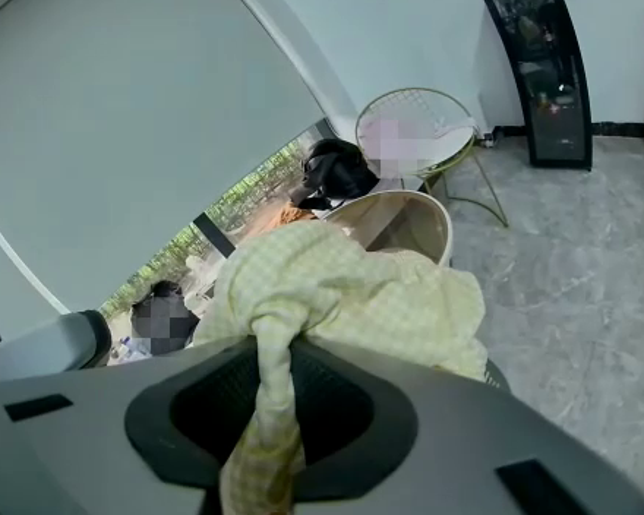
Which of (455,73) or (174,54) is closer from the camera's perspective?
(174,54)

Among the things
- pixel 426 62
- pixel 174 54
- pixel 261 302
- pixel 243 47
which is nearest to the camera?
pixel 261 302

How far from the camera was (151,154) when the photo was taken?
2.324ft

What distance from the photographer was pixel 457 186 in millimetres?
1351

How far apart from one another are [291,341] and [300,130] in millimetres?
1202

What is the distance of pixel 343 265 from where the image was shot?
0.116 m

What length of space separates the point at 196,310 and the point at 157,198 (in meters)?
0.541

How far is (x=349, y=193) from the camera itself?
1.058 meters

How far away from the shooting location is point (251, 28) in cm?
74.7

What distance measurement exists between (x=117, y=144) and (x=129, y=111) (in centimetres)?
15.6

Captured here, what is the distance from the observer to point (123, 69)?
50.5 cm

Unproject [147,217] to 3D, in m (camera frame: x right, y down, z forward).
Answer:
(-0.767, -0.162, 0.774)

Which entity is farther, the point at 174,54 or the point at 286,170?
the point at 286,170

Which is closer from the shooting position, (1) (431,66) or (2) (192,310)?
(2) (192,310)

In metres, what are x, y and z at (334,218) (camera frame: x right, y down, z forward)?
(0.063, -0.186, 1.068)

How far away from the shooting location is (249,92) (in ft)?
2.825

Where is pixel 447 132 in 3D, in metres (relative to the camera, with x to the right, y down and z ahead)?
(0.602, -0.549, 0.890)

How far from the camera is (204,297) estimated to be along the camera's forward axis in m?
0.895

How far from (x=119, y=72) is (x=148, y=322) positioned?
4.026 ft

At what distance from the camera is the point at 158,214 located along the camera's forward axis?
0.799 m

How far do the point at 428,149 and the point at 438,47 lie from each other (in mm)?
1085

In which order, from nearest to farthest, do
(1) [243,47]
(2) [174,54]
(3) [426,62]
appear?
(2) [174,54]
(1) [243,47]
(3) [426,62]

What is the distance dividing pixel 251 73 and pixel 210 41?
0.269 meters
